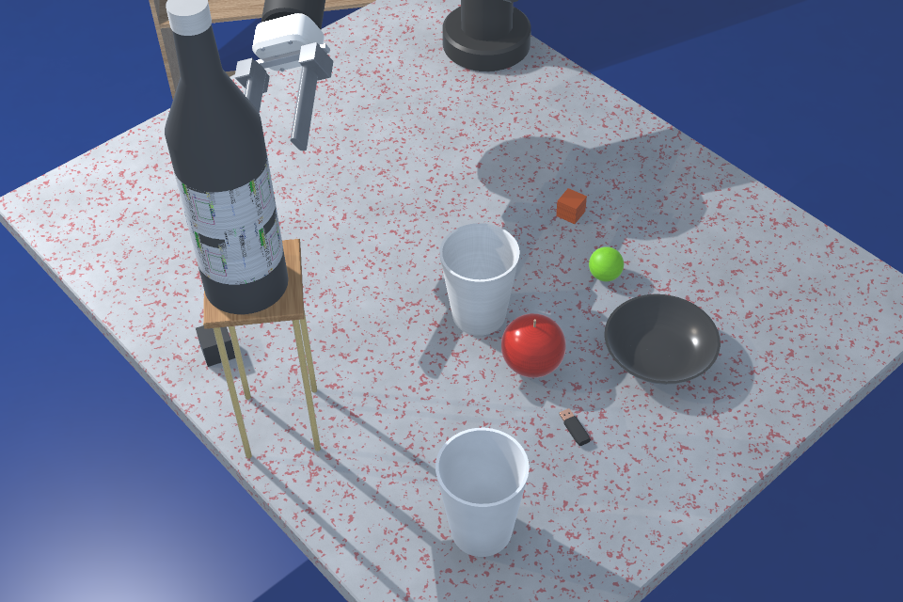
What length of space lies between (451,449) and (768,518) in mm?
955

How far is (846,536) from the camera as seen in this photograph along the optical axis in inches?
74.25

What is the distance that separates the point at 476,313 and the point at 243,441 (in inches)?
11.15

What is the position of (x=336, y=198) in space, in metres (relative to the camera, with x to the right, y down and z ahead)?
(-0.142, -0.125, 1.484)

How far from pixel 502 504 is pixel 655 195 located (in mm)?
553

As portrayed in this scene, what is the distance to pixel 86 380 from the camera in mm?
2105

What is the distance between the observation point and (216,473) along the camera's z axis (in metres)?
1.977

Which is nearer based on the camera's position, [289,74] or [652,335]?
[652,335]

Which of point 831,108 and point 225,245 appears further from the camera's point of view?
point 831,108

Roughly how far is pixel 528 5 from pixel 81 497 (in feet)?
5.016

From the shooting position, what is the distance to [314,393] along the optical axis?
4.234 ft

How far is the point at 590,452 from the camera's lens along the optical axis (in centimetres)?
123.7

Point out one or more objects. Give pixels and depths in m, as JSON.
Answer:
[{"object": "cup", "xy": [479, 261], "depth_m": 1.340}]

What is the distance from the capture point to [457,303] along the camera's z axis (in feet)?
4.273

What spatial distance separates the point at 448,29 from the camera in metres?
1.647

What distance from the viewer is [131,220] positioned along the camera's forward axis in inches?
57.65

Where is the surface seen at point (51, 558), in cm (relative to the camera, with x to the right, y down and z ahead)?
(-62.3, 40.0, 187.9)

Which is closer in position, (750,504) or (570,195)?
(570,195)
